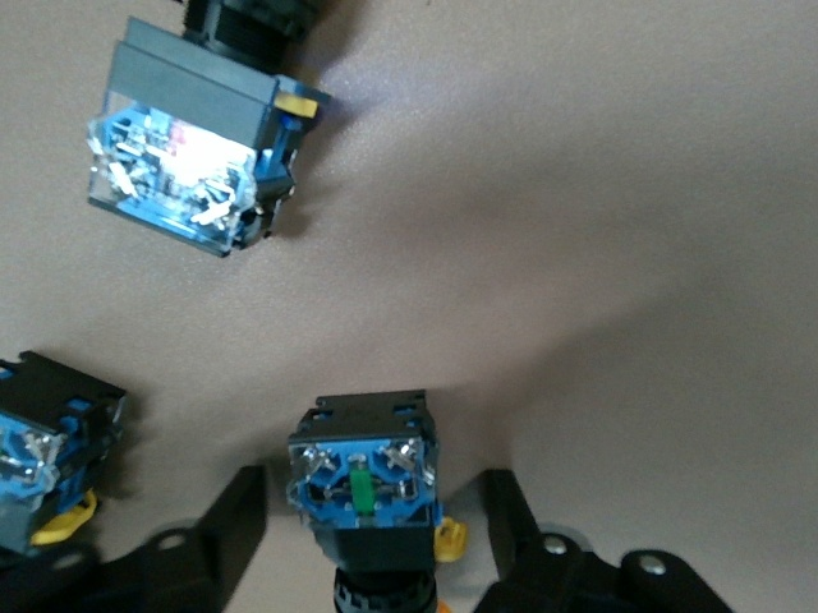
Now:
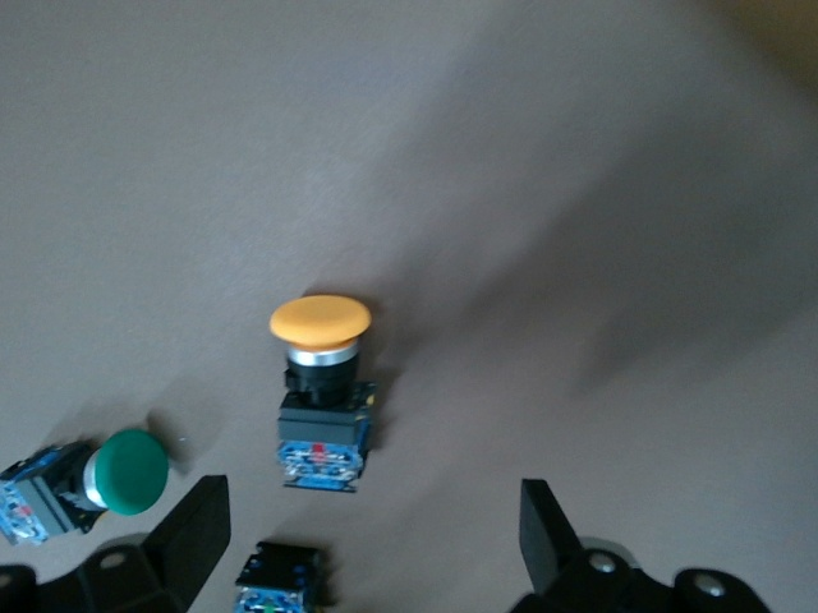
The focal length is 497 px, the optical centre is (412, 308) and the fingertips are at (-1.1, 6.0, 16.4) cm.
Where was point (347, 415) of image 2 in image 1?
[262, 81]
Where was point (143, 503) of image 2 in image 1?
out of view
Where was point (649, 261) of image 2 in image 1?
out of view
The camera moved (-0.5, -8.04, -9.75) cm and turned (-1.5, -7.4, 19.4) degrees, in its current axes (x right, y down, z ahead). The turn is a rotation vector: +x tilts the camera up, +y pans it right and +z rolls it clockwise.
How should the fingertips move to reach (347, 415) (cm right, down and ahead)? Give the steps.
Same point in image 1: (262, 81)
Lens distortion: small
Without the rotation = (262, 81) rotated by (1.5, 7.4, -19.4) degrees = (261, 125)
Shift in y = 125 - 415 = -290 px
Pixels from centre = 125 - 308 = -183 px
Depth = (focal length * move down - pixels from centre * move ahead) / shift = (497 * (-8.04) - (-183) * (-9.75)) / (-290) = (-3995.88 - 1784.25) / (-290) = -5780.13 / (-290) = 19.9 cm
Right of the camera = (x - centre x) * depth / focal length = (347 - 412) * 19.9 / 497 = -2.6 cm
Down from the camera = (y - centre y) * depth / focal length = (415 - 308) * 19.9 / 497 = 4.3 cm
Offset = (right, down, depth) - fingertips = (-2.6, 4.3, 19.9) - (-1.1, 6.0, 16.4) = (-1.5, -1.7, 3.5) cm
Would the fingertips close on that exact spot? no
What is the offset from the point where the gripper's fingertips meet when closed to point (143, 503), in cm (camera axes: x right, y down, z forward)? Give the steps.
Same point in image 1: out of view, so can't triangulate
Depth by eye: about 22.5 cm
Right of the camera: about -12.3 cm
Down from the camera: about 9.0 cm
Offset = (right, down, depth) - fingertips = (-12.3, 9.0, 22.5) - (-1.1, 6.0, 16.4) = (-11.2, 3.0, 6.1) cm
Would the fingertips close on that exact spot? no
